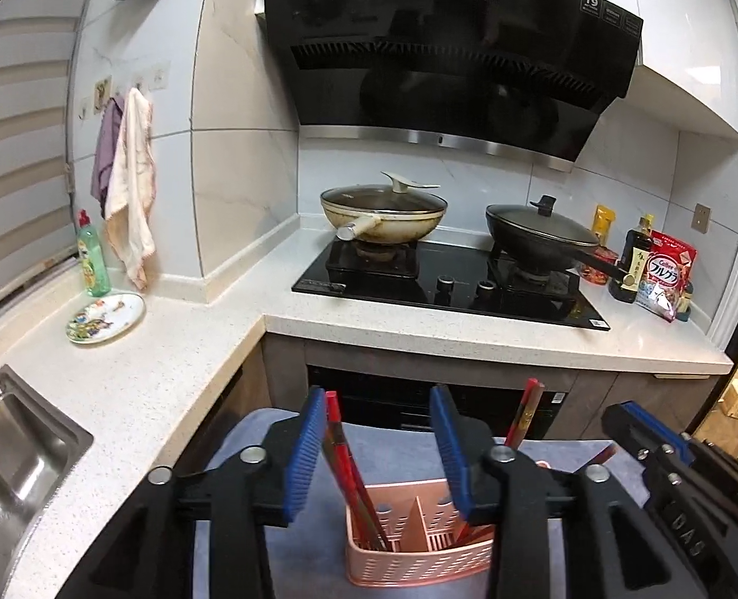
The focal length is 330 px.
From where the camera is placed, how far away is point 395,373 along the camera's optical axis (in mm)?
650

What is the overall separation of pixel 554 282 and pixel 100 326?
111.5cm

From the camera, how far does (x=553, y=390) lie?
62.3 cm

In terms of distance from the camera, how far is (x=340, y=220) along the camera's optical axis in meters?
0.74

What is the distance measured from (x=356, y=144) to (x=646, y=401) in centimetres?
117.9

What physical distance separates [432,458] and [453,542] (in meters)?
0.14

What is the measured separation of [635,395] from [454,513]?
67.7 cm

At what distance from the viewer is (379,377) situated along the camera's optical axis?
667mm

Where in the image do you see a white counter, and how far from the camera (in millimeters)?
[165, 366], 452 millimeters

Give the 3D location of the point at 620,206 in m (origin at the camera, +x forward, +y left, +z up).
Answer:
(0.915, -0.942, 0.359)

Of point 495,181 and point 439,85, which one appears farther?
point 495,181

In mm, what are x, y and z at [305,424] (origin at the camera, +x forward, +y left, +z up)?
(98, 21, -40)

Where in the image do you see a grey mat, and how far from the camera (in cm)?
(397, 456), 41.5 cm

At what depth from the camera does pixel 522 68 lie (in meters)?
0.60

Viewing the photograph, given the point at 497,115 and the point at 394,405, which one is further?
the point at 497,115

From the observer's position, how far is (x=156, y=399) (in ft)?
1.27

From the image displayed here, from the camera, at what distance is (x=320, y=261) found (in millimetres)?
846

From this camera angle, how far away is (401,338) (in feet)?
1.96

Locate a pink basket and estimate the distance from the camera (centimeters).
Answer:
[418, 562], 19.6 centimeters

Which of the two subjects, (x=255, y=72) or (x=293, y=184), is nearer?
(x=255, y=72)
